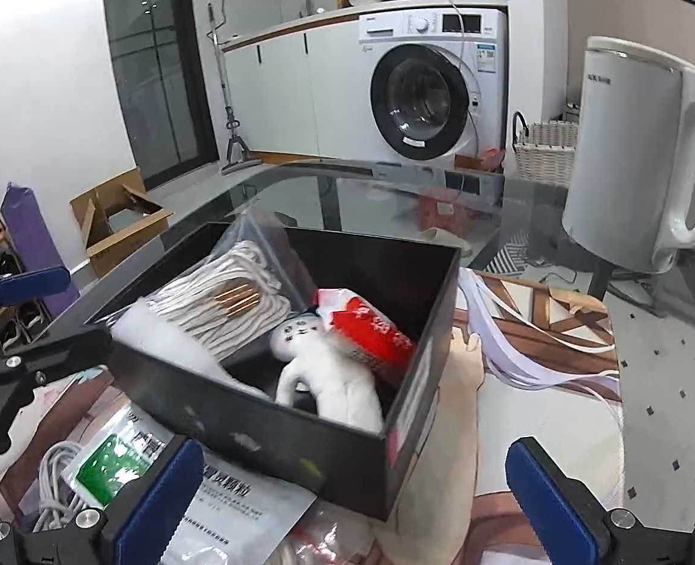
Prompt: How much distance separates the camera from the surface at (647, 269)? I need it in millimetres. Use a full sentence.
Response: The camera is separated from the surface at (647, 269) by 282 mm.

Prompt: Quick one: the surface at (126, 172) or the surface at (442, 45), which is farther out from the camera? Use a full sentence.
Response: Given the surface at (442, 45) and the surface at (126, 172), the farther one from the lens is the surface at (126, 172).

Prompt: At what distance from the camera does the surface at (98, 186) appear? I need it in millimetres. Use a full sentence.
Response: From the viewpoint of this photo, the surface at (98, 186) is 1208 mm away.

